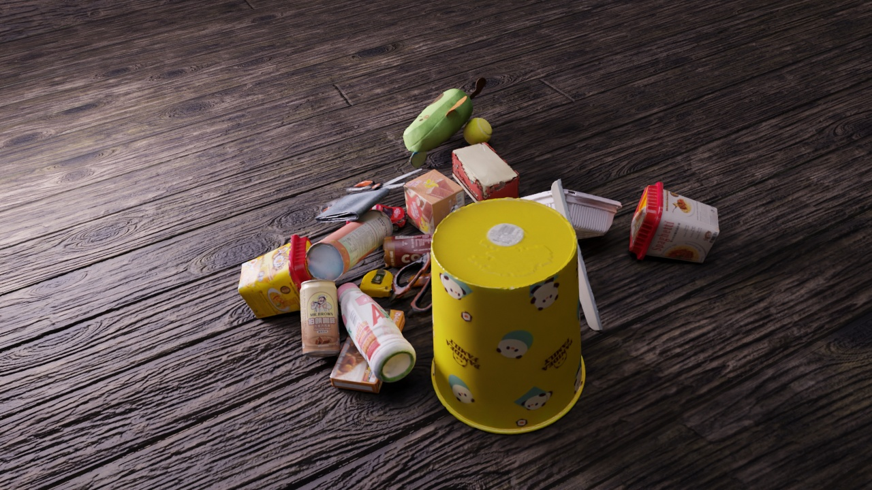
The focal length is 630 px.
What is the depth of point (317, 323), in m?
0.954
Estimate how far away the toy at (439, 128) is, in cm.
141.1
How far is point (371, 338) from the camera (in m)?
0.923
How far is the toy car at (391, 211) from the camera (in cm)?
123.5
